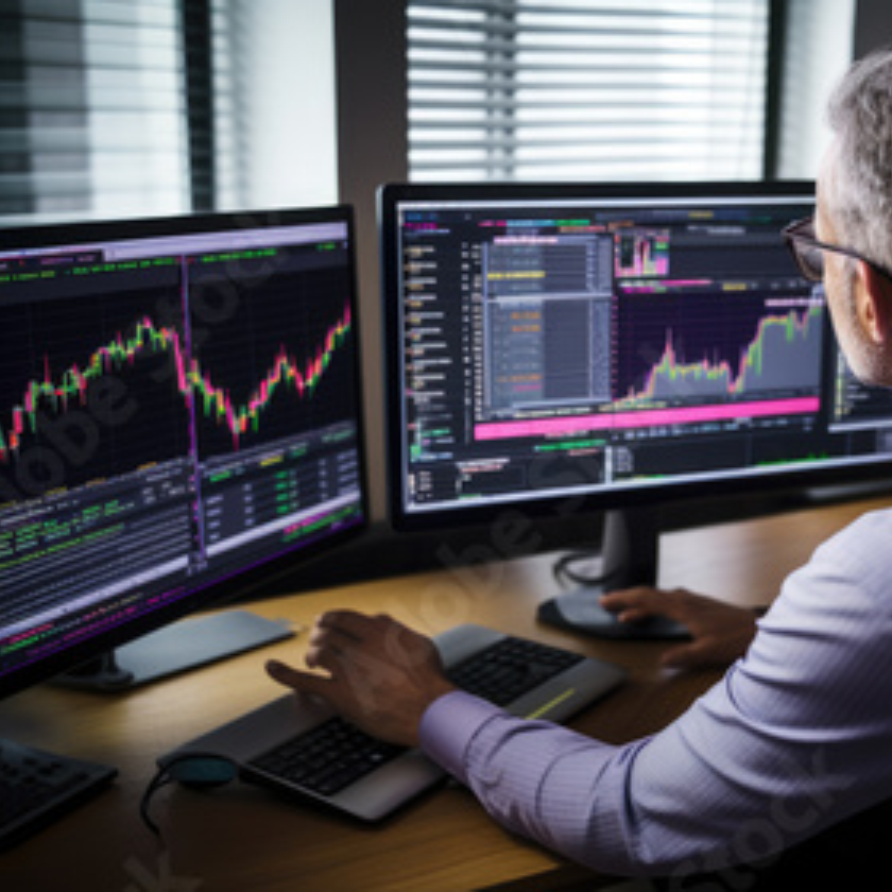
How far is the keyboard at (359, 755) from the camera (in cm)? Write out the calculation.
Endpoints: (245, 772), (587, 660)
Physical span ≈ 36.4 cm
Span in the image = √((587 - 245)² + (772 - 660)²) = 360 px
Focal length ≈ 1350 px
Distance = focal length · physical span / span in the image = 1350 · 36.4 / 360 = 136.5 cm
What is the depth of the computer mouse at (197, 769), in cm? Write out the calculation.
Endpoints: (166, 771), (239, 771)
Physical span ≈ 7.0 cm
Span in the image = 239 - 166 = 73 px
Distance = focal length · physical span / span in the image = 1350 · 7.0 / 73 = 129.5 cm
